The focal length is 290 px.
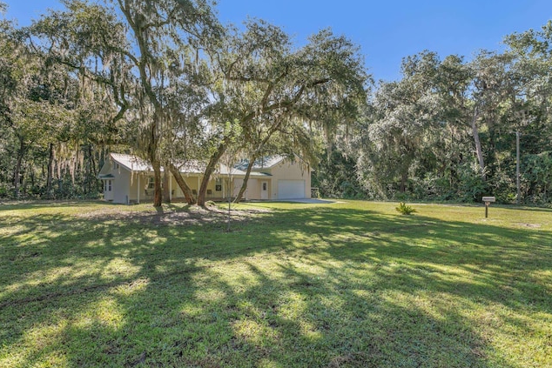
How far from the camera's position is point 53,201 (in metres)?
19.1

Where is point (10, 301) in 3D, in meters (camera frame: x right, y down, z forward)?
(-2.72, 1.20, 2.98)

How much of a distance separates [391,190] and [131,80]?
2057 cm

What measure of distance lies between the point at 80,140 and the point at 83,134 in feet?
3.06

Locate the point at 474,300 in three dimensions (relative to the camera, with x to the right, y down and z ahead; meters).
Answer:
(2.11, 1.24, 3.11)

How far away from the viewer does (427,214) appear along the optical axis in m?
12.1

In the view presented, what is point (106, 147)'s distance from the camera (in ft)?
41.3

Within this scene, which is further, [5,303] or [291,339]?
[5,303]

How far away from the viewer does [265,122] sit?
1255cm

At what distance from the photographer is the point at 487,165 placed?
19.9 meters

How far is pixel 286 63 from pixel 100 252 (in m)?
8.28

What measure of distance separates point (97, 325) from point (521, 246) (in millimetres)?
7286

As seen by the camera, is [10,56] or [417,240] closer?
[417,240]

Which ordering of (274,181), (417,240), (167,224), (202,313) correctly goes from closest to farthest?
(202,313) < (417,240) < (167,224) < (274,181)

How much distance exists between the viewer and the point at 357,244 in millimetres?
6102

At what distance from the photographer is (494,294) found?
10.8 feet

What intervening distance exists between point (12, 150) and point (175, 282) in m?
28.7

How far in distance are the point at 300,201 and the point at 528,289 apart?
1752cm

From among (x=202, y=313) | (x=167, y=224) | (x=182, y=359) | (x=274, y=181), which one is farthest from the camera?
(x=274, y=181)

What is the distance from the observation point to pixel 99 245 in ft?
18.8

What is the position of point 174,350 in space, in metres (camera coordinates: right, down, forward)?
(-0.76, 1.25, 2.19)

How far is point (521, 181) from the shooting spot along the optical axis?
18.6 metres

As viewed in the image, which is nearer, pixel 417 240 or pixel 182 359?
pixel 182 359
